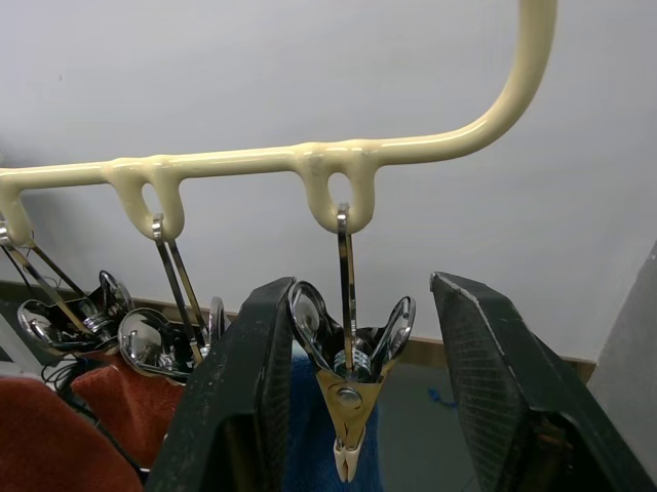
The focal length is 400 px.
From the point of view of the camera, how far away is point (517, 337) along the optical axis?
0.069 metres

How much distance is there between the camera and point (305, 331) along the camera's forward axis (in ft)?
0.335

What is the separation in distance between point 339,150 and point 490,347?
0.203 ft

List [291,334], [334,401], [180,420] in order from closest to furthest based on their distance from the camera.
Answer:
1. [180,420]
2. [291,334]
3. [334,401]

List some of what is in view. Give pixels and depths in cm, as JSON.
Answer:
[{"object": "metal clip", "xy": [349, 390], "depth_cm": 12.0}]

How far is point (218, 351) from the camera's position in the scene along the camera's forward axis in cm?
7.1

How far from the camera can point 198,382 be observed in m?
0.065

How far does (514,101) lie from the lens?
0.302ft

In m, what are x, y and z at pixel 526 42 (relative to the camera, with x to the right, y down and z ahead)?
(0.039, -0.039, 0.078)

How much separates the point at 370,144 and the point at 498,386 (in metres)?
0.067

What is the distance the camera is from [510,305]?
0.254 feet

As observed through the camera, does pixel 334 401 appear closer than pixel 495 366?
No

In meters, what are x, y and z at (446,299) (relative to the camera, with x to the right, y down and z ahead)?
(0.028, 0.014, 0.096)

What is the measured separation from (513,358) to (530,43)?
0.060 m

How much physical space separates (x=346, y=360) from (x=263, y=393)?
0.061 meters

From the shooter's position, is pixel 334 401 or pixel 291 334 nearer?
pixel 291 334

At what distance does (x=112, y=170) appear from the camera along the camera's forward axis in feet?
0.398

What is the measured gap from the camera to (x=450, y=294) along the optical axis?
3.67 inches
